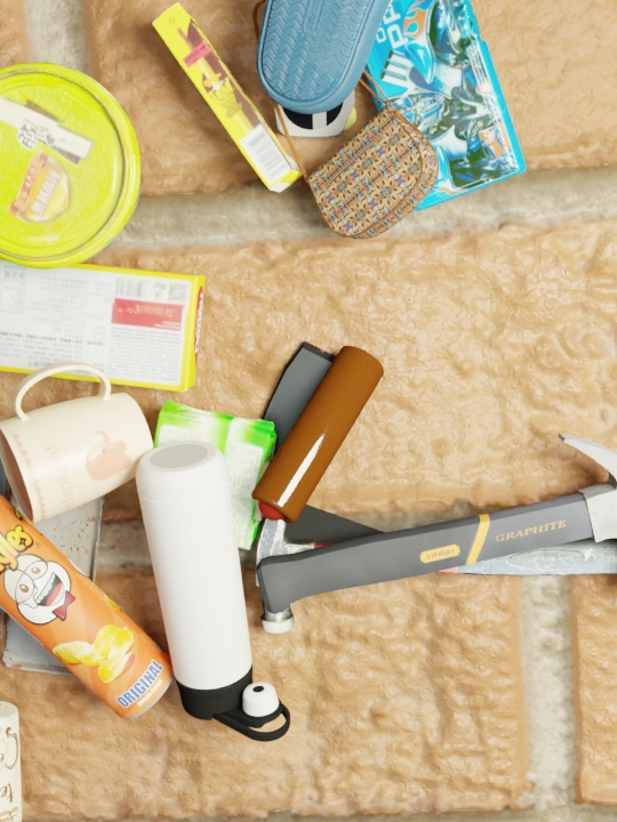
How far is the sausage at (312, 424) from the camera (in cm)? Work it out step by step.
Opposite edges: (366, 351), (267, 518)
Physical span parallel to the image plane ≈ 15.1 cm
Span in the image = √((366 - 267)² + (518 - 351)²) = 194 px
Focal length ≈ 1050 px
Depth = focal length × physical span / span in the image = 1050 × 15.1 / 194 = 81.7 cm
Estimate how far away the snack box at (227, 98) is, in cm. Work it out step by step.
Opposite edges: (163, 11), (290, 185)
Physical span parallel to the image plane ≈ 16.3 cm
Span in the image = √((290 - 163)² + (185 - 11)²) = 215 px
Depth = focal length × physical span / span in the image = 1050 × 16.3 / 215 = 79.6 cm
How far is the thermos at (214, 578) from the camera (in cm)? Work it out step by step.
Opposite edges: (172, 444), (250, 738)
Physical span parallel to the image plane ≈ 23.6 cm
Span in the image = √((250 - 172)² + (738 - 444)²) = 304 px
Depth = focal length × physical span / span in the image = 1050 × 23.6 / 304 = 81.5 cm
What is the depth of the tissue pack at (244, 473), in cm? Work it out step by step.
Opposite edges: (267, 421), (240, 550)
Physical span parallel to the image plane ≈ 10.6 cm
Span in the image = √((267 - 240)² + (550 - 421)²) = 132 px
Depth = focal length × physical span / span in the image = 1050 × 10.6 / 132 = 84.3 cm
